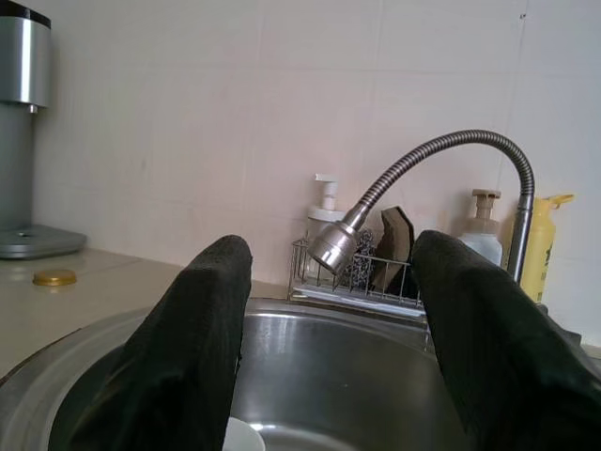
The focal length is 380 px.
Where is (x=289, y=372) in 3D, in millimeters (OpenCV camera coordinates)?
(-13, 200, 498)

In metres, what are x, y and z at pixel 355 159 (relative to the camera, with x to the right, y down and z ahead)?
(0.085, -0.093, 0.582)

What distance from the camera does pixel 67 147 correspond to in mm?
758

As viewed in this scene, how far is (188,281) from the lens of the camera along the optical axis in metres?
0.072

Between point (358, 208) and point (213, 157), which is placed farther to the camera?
point (213, 157)

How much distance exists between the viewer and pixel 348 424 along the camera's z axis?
0.482 m

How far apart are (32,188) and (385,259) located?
0.703 m

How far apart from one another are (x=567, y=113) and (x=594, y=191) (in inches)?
4.26

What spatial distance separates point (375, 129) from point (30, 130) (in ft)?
2.124

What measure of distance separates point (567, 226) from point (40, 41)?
858 mm

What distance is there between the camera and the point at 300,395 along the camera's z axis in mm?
496

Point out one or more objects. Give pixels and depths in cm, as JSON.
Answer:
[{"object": "curved faucet", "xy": [423, 155], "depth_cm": 37.4}]

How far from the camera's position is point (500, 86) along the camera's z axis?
20.60 inches

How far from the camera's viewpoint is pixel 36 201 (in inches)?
30.90

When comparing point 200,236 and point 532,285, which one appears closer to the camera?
point 532,285

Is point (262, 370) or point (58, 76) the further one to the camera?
point (58, 76)

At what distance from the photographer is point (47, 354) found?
0.339m

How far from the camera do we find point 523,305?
64 millimetres
